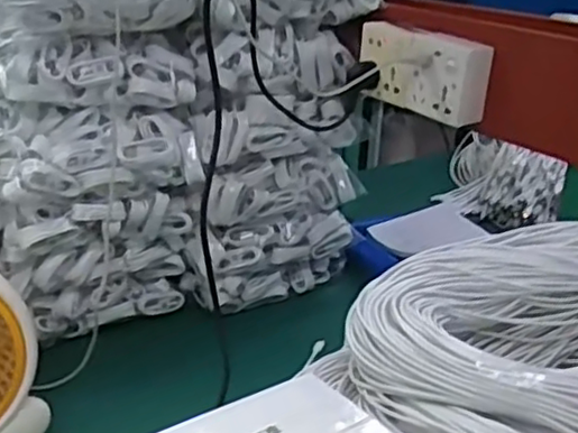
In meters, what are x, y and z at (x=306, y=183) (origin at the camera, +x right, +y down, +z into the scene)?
(0.025, -0.044, 1.012)

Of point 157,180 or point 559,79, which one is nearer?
point 559,79

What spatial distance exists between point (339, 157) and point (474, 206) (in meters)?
0.430

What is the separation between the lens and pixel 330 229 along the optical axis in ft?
3.499

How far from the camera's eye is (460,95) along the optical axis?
815mm

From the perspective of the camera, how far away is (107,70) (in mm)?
874

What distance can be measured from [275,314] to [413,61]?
0.412 metres

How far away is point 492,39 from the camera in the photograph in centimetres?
81.7

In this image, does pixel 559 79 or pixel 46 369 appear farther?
pixel 46 369

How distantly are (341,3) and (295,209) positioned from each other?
278 millimetres

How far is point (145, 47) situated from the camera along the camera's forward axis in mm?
910

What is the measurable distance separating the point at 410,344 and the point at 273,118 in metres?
0.476

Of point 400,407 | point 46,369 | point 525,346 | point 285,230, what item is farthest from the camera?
point 285,230

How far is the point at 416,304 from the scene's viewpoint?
0.602 metres

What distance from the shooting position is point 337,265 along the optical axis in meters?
1.123

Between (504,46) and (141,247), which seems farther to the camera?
(141,247)

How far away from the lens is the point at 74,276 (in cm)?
91.0

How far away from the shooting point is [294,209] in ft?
3.400

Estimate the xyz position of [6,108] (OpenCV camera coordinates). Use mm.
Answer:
(-326, -124, 879)

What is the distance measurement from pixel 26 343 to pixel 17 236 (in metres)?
0.158

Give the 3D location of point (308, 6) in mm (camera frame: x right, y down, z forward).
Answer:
(24, -257, 929)

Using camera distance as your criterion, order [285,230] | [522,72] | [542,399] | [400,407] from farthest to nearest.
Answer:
1. [285,230]
2. [522,72]
3. [400,407]
4. [542,399]

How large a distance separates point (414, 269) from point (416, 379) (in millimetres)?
140
